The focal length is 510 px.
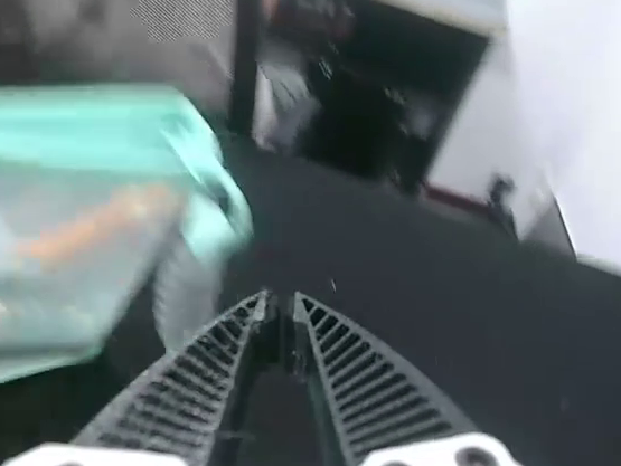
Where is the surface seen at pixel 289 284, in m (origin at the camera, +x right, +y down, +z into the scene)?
(-0.015, 0.036, 0.356)

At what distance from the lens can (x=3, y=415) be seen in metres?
0.258

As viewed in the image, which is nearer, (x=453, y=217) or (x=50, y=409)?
(x=50, y=409)

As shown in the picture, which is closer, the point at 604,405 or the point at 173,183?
the point at 173,183

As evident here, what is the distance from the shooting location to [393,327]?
347 mm

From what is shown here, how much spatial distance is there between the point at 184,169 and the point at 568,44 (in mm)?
1427

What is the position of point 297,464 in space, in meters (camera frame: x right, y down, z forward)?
(-0.007, 0.120, 0.268)

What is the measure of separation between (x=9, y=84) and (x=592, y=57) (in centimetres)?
131.1

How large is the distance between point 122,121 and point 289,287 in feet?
0.670

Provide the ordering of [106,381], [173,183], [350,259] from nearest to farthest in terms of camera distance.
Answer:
[173,183] → [106,381] → [350,259]

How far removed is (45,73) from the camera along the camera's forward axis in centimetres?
53.9

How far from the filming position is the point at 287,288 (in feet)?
1.160

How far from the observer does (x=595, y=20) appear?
125.3 cm

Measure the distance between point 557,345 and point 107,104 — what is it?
338mm

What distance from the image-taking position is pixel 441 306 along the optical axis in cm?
37.0

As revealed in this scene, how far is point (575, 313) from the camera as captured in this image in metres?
0.393

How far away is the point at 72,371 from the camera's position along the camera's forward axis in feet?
0.924

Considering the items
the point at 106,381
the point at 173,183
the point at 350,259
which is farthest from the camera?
the point at 350,259

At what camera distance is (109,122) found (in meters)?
0.169

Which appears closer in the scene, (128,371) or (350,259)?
(128,371)

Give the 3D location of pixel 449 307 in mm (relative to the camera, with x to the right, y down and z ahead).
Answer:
(101, 55, 371)

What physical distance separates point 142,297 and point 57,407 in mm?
80
